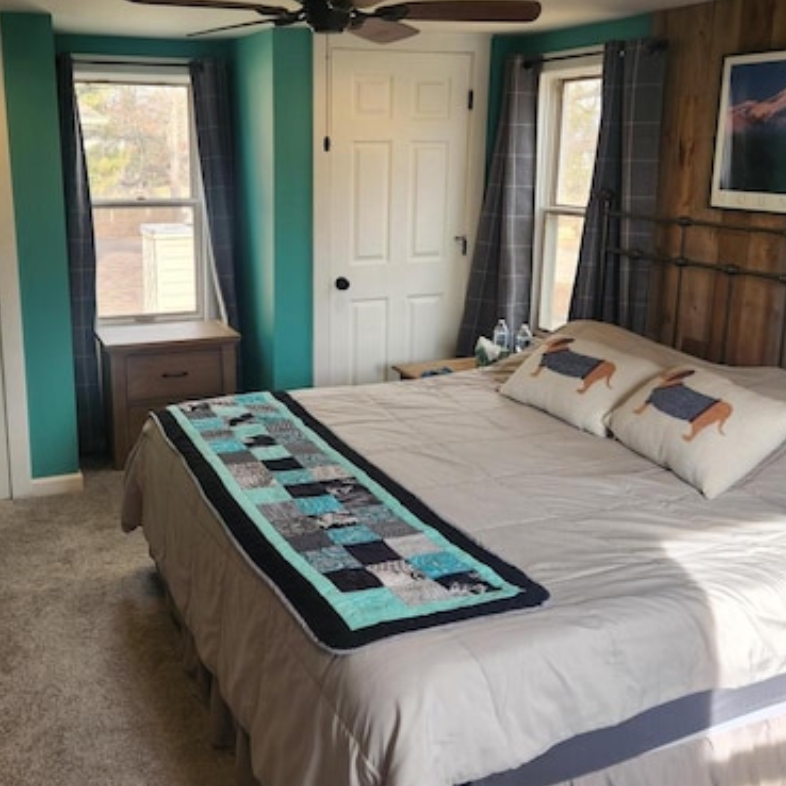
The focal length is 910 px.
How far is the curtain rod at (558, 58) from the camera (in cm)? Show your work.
Endpoints: (522, 60), (603, 56)
Physical size ~ 37.4 cm
Size in the image = sqrt((603 - 522)**2 + (60 - 56)**2) = 81 px
Distance = focal length * physical size / size in the image = 910 * 37.4 / 81 = 420.2 cm
